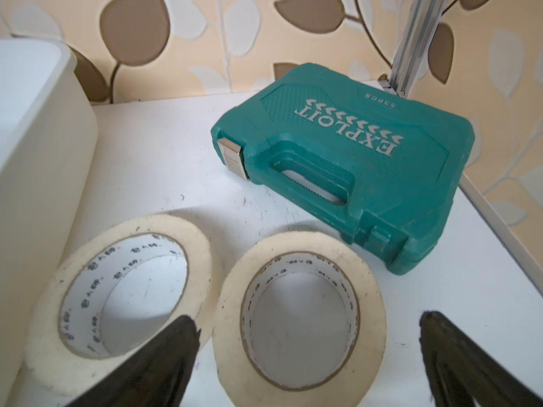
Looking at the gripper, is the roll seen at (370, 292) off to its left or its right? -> right
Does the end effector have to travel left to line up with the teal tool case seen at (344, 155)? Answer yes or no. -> no
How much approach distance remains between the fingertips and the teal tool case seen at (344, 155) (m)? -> 0.150 metres
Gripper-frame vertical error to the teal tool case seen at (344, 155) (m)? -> 0.026 metres up
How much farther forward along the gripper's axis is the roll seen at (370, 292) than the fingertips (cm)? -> 5.5 centimetres
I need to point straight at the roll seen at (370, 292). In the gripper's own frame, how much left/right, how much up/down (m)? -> 0.046 metres right, 0.039 metres down
